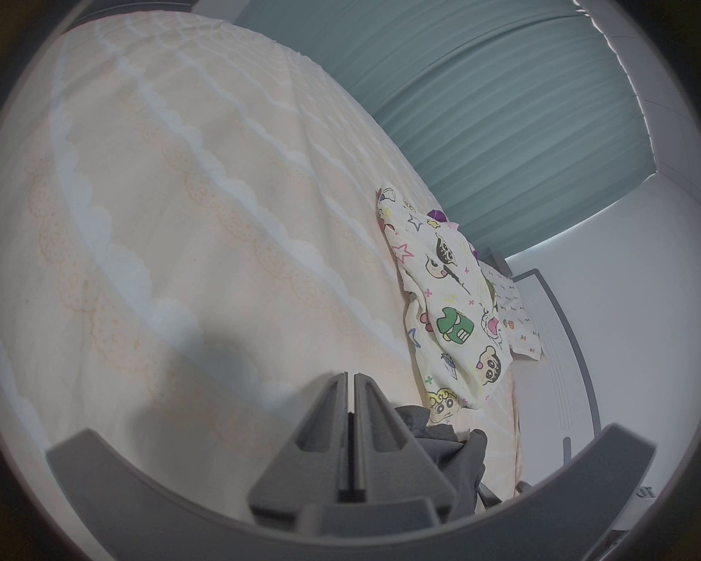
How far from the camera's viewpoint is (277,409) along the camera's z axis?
73mm

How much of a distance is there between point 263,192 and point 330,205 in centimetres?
6.6

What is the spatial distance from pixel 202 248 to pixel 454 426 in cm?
29.5

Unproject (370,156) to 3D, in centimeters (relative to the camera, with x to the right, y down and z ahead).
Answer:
(3.9, -24.5, 33.1)

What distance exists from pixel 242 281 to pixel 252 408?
0.190ft

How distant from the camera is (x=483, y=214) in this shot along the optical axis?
1.29 m

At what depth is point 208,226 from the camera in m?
0.08

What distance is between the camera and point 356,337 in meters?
0.13

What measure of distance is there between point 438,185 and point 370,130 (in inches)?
39.38

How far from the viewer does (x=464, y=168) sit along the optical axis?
3.694 feet

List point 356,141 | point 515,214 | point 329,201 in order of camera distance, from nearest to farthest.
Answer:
point 329,201 < point 356,141 < point 515,214

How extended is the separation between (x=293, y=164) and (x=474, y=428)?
1.415 ft

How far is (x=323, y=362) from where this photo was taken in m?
0.10

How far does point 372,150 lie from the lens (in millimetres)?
374

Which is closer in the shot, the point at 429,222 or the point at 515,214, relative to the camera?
the point at 429,222

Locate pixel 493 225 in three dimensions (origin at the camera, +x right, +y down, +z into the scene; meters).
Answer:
(1.206, -0.464, 1.320)

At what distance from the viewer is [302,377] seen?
0.09 metres

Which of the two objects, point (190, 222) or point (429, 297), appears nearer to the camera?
point (190, 222)

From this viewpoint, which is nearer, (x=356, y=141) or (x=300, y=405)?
(x=300, y=405)

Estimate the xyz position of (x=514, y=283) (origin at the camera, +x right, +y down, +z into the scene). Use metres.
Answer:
(1.265, 0.021, 1.168)

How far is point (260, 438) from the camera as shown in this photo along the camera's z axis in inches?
2.41

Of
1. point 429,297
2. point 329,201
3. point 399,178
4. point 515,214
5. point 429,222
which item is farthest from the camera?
point 515,214

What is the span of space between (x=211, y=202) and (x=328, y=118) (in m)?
0.31
